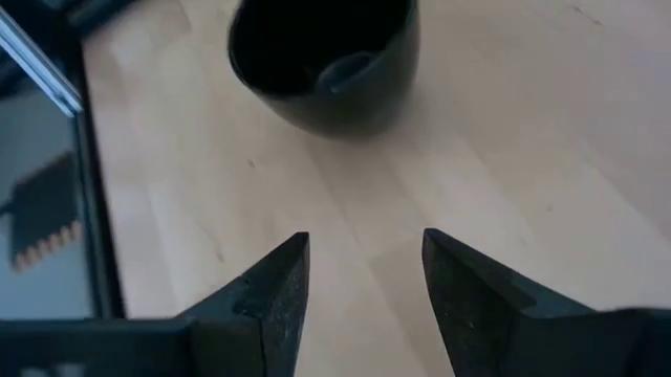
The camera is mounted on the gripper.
lateral and vertical gripper move to the black mug seen at (322, 52) (m; use signs: + is right and up) ... (-0.021, 0.062)
the black mug seen at (322, 52) ahead of fingertips along the gripper's pointing direction (m) ... 0.176
